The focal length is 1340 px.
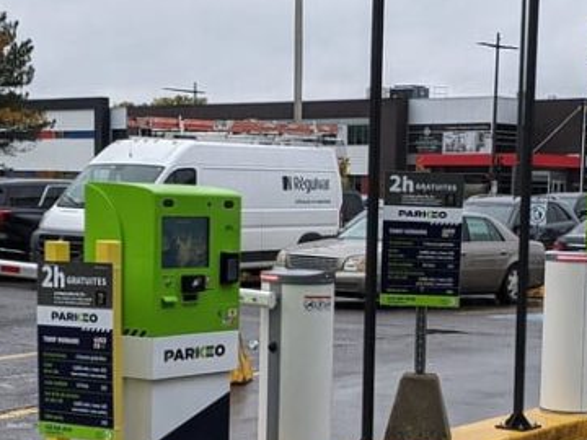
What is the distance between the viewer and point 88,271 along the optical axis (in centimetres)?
621

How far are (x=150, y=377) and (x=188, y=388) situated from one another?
0.93 ft

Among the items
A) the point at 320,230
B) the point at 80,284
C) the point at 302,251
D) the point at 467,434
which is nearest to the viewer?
the point at 80,284

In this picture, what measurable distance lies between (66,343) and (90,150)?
7575 centimetres

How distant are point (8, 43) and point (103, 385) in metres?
48.6

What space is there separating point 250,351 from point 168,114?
68.1 metres

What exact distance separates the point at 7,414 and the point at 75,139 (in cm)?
7230

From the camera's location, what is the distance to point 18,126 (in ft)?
184

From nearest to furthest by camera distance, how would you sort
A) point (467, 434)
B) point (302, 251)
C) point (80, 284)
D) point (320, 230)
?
point (80, 284) → point (467, 434) → point (302, 251) → point (320, 230)

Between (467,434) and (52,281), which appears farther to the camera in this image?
(467,434)

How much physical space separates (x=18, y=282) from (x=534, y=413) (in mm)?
14006

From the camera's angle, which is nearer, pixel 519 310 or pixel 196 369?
pixel 196 369

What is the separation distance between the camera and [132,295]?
6.32 meters

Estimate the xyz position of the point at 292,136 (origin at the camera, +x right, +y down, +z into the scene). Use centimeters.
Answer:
(-1, -153, 2467)

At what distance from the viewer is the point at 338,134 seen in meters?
26.2

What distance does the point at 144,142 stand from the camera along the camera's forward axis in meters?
22.1

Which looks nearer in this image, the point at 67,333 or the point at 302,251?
the point at 67,333

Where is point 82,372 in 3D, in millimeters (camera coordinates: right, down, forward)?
(-962, 698, 6213)

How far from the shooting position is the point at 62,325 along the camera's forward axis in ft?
20.6

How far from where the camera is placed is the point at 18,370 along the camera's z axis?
483 inches

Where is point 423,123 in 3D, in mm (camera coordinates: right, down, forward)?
(7386, -5536, 76482)

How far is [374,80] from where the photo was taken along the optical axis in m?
7.92

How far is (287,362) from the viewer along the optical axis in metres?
7.34
